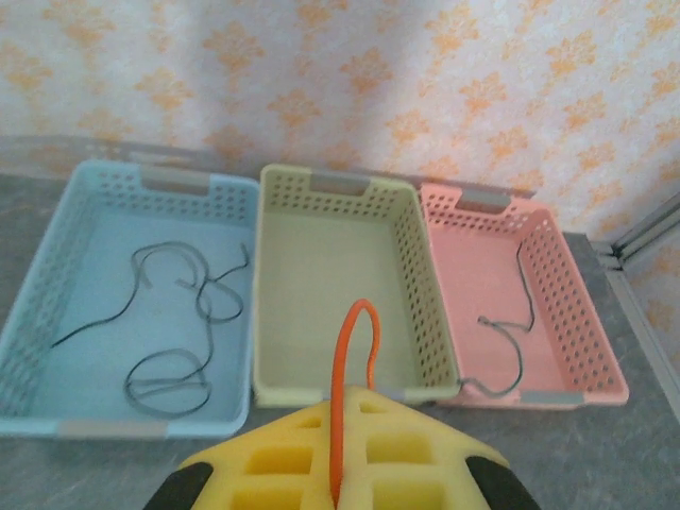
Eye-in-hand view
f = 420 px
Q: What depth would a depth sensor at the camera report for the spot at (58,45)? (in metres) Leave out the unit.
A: 0.407
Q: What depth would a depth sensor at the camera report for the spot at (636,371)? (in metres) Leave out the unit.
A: 0.589
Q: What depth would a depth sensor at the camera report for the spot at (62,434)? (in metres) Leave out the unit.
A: 0.321
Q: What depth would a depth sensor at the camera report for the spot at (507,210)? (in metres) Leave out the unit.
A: 0.621
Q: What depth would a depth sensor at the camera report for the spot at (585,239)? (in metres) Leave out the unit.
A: 0.726
